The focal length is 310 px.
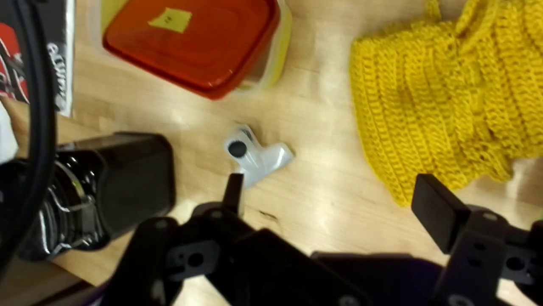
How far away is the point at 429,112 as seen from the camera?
0.29 metres

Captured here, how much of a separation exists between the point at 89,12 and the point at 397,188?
477 millimetres

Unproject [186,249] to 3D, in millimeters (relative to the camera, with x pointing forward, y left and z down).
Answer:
(110, 30, 34)

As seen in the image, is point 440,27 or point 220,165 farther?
point 220,165

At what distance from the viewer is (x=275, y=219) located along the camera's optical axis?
41.7 cm

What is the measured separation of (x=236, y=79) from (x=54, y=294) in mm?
568

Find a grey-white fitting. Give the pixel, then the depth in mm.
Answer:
(261, 158), 373 mm

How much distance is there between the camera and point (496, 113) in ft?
0.94

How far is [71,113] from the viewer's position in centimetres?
49.6

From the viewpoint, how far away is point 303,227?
1.329ft

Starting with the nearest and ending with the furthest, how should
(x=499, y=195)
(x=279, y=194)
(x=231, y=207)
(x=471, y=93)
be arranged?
1. (x=231, y=207)
2. (x=471, y=93)
3. (x=499, y=195)
4. (x=279, y=194)

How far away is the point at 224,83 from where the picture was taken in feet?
0.80

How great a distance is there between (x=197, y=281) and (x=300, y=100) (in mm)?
325

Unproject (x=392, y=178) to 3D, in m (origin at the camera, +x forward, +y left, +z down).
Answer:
(0.324, -0.125, 0.027)

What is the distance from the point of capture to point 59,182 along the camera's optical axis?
314mm

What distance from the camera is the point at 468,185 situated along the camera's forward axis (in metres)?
0.29

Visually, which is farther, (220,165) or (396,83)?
(220,165)

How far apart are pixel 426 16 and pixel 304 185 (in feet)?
0.73
